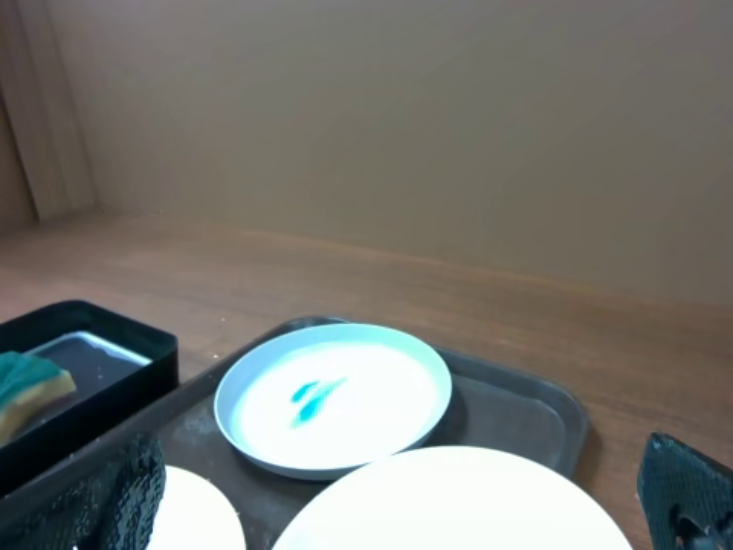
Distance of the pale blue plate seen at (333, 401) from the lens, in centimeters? 41.1 centimeters.
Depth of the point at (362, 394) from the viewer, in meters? 0.416 meters.
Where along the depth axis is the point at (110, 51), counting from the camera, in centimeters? 86.8 centimeters.
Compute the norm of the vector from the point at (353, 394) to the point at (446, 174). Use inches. 13.3 inches.
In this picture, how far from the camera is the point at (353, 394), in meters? 0.417 meters.
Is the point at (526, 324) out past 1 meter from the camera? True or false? False.
